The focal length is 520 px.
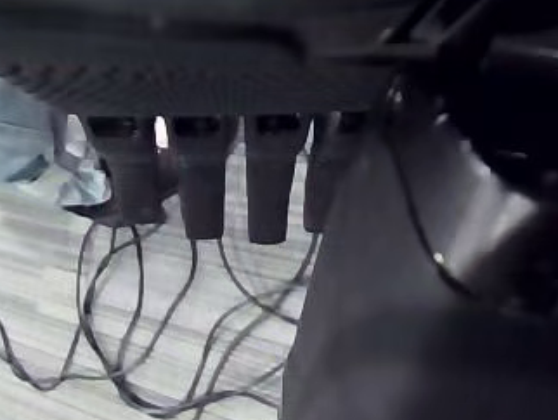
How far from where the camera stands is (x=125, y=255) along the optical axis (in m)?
0.786

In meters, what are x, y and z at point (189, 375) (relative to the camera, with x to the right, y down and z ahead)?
(-0.123, 0.232, 0.711)

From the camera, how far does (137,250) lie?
778mm

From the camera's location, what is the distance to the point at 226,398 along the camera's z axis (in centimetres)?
68.9

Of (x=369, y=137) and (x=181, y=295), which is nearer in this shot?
(x=369, y=137)

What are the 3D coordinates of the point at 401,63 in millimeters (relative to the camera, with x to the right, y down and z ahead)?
(14, -17, 64)

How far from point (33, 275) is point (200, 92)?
2.880 feet

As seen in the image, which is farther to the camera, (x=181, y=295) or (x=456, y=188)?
(x=181, y=295)

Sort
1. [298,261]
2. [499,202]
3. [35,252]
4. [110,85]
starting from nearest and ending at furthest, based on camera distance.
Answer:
1. [499,202]
2. [110,85]
3. [298,261]
4. [35,252]

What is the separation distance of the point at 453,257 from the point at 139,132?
0.079 meters

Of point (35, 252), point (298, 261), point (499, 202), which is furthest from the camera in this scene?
point (35, 252)

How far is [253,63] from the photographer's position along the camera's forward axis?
65 mm

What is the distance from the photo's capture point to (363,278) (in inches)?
2.60

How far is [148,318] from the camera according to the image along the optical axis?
0.752m

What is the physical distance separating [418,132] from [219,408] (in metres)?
0.696

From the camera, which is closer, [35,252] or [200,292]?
[200,292]

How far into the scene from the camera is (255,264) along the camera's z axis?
700 mm

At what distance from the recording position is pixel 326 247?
0.252 feet

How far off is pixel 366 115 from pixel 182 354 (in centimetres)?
69.6

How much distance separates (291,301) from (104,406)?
34.5 cm

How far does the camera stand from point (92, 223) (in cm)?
82.1

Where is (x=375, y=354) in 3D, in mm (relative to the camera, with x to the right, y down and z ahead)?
(12, 18, 65)

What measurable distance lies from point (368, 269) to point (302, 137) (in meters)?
0.056
